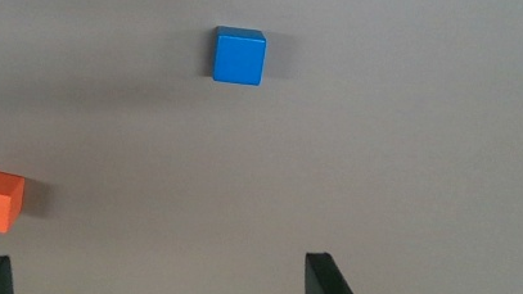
1. Sideways adjustment for the blue block at (242,46)? No need to be exact.
right 0.07 m
2. Up or down in my own frame, to aim at the blue block at (242,46)?
up
3. how far forward along the approach axis is the blue block at (242,46) relative to the finger tips
No need to be exact.
roughly 0.35 m
